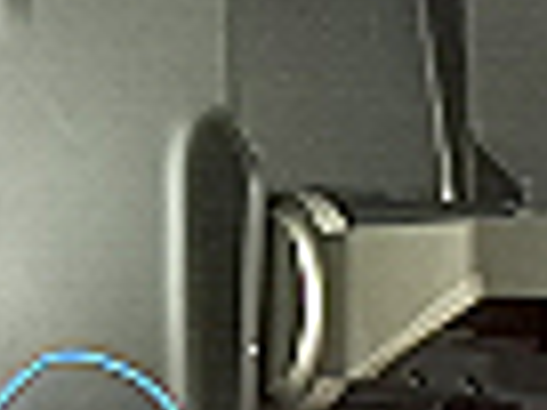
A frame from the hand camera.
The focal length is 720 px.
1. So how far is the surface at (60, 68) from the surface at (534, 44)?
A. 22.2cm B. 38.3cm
B. 38.3cm
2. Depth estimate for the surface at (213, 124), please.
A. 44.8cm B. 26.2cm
A. 44.8cm
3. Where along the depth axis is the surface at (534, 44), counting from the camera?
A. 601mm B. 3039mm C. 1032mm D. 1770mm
A. 601mm
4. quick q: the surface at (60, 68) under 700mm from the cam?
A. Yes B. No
A. Yes
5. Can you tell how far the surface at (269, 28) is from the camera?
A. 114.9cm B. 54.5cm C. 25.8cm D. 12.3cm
B. 54.5cm
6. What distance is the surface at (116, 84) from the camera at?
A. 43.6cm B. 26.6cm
A. 43.6cm
